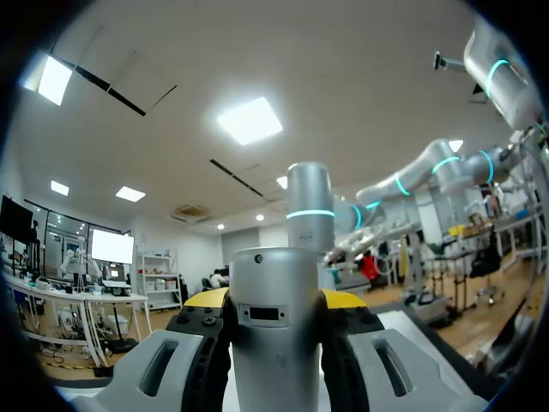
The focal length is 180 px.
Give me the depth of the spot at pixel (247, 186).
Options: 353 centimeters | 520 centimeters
353 centimeters
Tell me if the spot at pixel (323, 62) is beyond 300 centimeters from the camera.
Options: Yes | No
No
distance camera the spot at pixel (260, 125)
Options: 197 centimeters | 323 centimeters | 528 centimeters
197 centimeters
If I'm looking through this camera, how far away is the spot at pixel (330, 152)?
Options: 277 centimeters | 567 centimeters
277 centimeters
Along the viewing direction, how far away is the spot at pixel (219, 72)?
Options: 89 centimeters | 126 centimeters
126 centimeters
